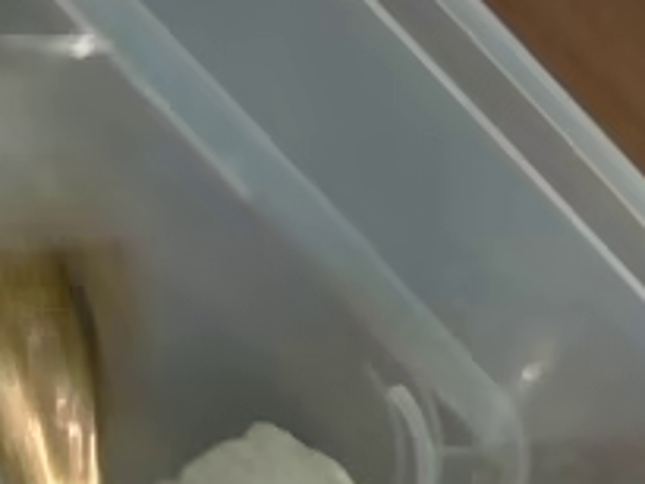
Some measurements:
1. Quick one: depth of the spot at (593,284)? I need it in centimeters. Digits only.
22.3
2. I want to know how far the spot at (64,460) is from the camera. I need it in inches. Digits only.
9.2
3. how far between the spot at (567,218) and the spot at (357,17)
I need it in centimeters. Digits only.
5.8
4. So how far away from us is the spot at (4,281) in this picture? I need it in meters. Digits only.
0.241
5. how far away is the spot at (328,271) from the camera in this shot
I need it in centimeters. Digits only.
28.6
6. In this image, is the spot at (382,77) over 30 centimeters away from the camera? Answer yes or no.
no
